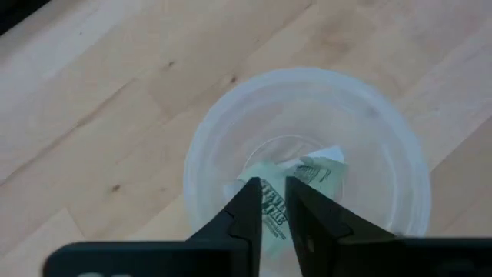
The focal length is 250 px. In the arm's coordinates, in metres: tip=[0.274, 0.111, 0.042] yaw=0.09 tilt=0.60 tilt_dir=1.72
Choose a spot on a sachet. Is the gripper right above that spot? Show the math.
Sachet: at (321, 174)
Where the gripper would land: (267, 190)
Error right in the image ≈ 0.034 m
Error up in the image ≈ 0.010 m
Image right, in the arm's axes = (cos(yaw), sin(yaw)) = (cos(0.09), sin(0.09)) = (0.996, 0.090)
Image up, in the arm's axes = (-sin(yaw), cos(yaw)) = (-0.090, 0.996)
Move = error right × image right + error up × image up = 0.034 × (0.996, 0.090) + 0.010 × (-0.090, 0.996) = (0.033, 0.013) m
Goal = tip + move = (0.274, 0.111) + (0.033, 0.013) = (0.307, 0.124) m
Length of the move = √(0.033² + 0.013²) = 0.035 m
Lined up (within 0.02 m)? 0.035 ≥ 0.02, so no
